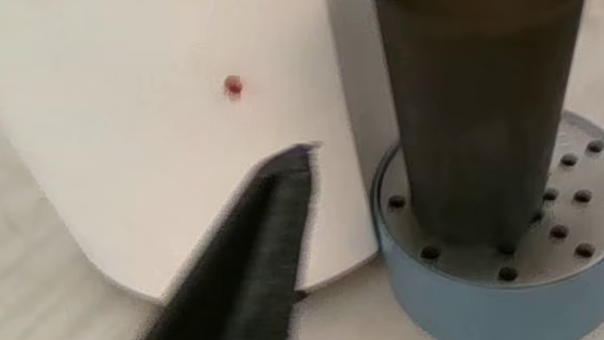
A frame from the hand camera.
Compared with the point at <369, 274>, is the point at <335, 94> closer to the camera? (yes/no)
Answer: Yes
the depth at the point at <330, 164>? A rough figure will do.
Answer: 32 cm.
Tell me if the cup at <478, 80> is nearer to the camera than 10 cm. (yes/no)
Answer: No
How much distance separates the camera from the point at <366, 294>? A rough figure will do.
Answer: Looks like 38 cm.
